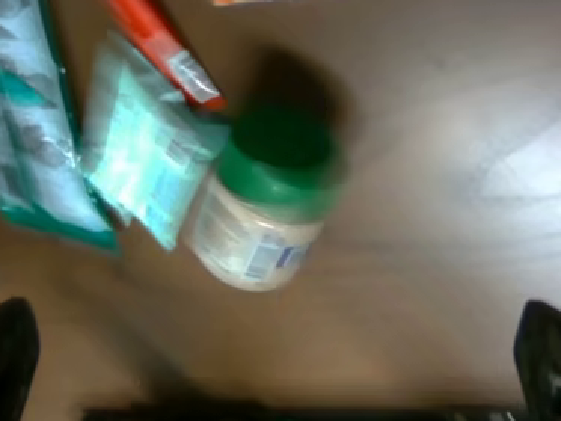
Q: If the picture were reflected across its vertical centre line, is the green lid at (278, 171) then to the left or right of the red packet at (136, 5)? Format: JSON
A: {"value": "left"}
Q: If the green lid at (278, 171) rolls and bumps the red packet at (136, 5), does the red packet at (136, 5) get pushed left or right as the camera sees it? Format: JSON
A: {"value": "left"}
